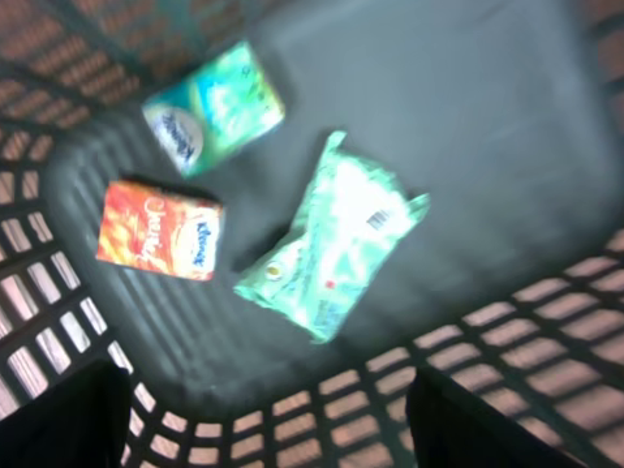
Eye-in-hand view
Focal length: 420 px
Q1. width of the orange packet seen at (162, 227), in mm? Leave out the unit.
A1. 49

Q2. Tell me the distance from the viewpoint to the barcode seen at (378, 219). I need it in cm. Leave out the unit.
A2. 26.9

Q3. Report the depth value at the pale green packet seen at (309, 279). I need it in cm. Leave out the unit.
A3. 27.3

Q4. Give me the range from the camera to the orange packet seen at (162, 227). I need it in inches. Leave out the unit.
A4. 10.4

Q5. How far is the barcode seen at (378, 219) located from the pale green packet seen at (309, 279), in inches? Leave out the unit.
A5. 2.3

